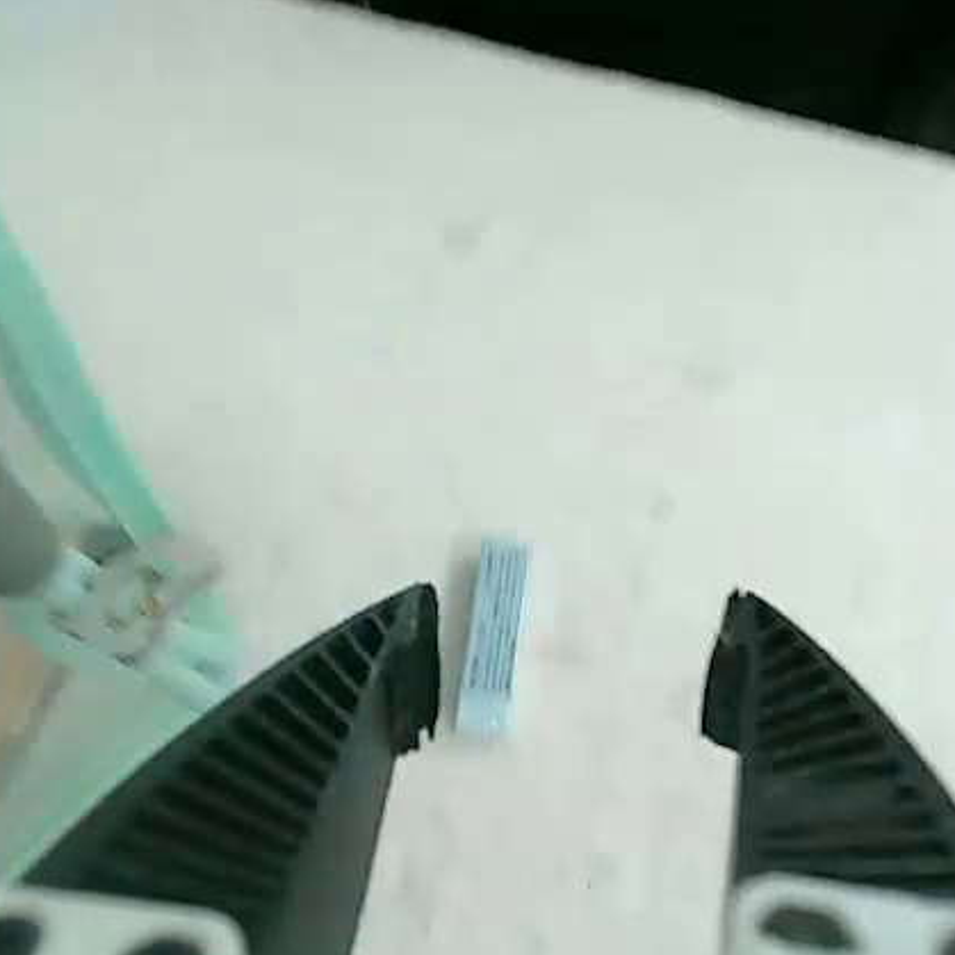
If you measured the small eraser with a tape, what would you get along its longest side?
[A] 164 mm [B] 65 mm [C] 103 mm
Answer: [B]
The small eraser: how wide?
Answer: 18 mm
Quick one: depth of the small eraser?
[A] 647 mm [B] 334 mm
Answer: [B]
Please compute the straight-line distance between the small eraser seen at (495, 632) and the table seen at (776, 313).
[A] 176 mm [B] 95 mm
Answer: [A]
